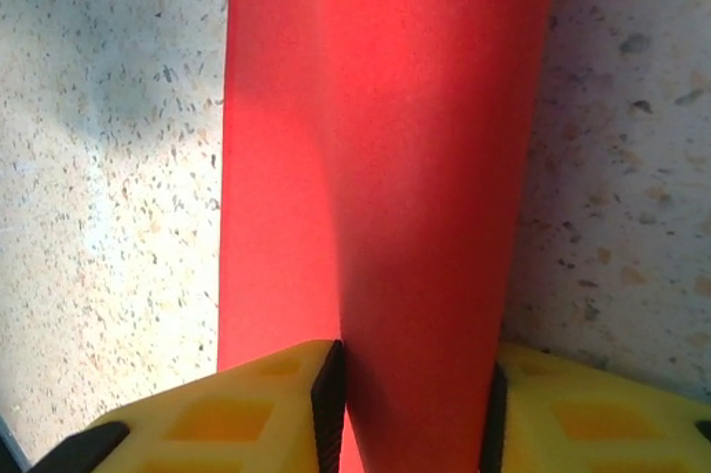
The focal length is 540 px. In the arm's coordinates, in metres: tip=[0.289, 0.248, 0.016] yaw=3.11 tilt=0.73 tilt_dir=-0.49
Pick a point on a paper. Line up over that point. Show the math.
Paper: pixel (399, 105)
Going straight down, the gripper lands at: (408, 366)
Gap right in the image ~ 0.010 m
Gap up in the image ~ 0.046 m
Image right, in the arm's axes = (cos(yaw), sin(yaw)) = (cos(3.11), sin(3.11)) = (-1.000, 0.032)
Image up, in the arm's axes = (-sin(yaw), cos(yaw)) = (-0.032, -1.000)
Move = gap right * image right + gap up * image up = 0.010 * (-1.000, 0.032) + 0.046 * (-0.032, -1.000) = (-0.011, -0.046) m
Target = tip + move = (0.289, 0.248) + (-0.011, -0.046) = (0.278, 0.202) m
Length of the move = sqrt((-0.011)**2 + (-0.046)**2) = 0.047 m
Lined up to begin with (within 0.02 m)? 0.047 >= 0.02, so no
